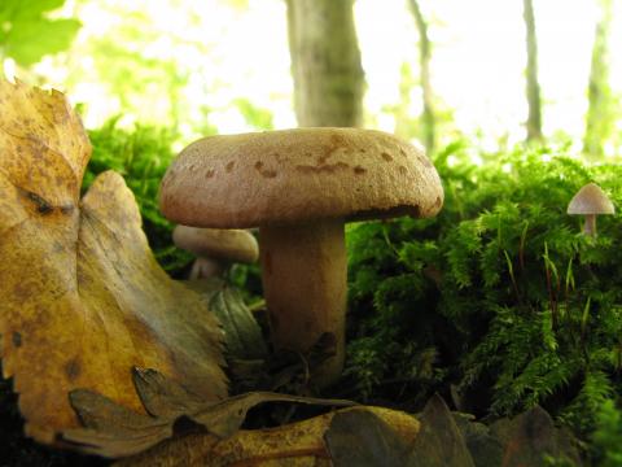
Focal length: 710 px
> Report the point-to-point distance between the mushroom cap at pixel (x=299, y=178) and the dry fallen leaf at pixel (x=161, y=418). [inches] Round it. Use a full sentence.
Measured point to point, the mushroom cap at pixel (x=299, y=178) and the dry fallen leaf at pixel (x=161, y=418) are 2in apart.
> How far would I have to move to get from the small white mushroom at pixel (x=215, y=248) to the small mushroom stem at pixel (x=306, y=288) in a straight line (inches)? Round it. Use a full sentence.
A straight line from the small white mushroom at pixel (x=215, y=248) to the small mushroom stem at pixel (x=306, y=288) would be 2in long.
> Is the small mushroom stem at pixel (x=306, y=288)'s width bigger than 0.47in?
yep
